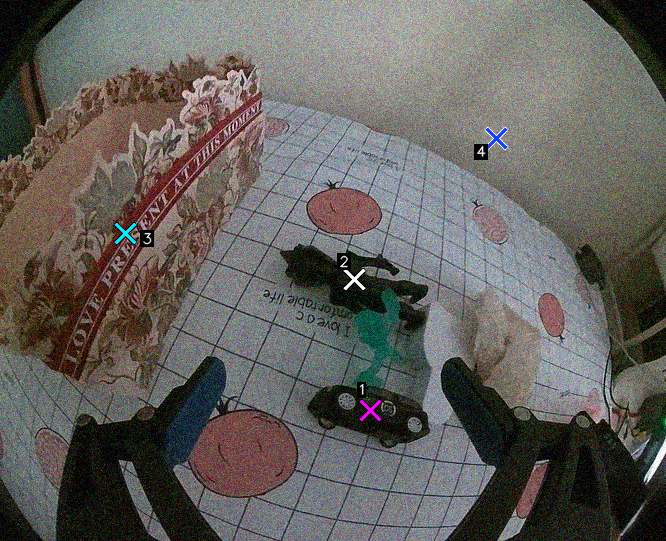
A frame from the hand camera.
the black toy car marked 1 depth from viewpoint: 13 cm
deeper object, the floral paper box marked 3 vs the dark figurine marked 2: the dark figurine
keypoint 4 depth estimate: 31 cm
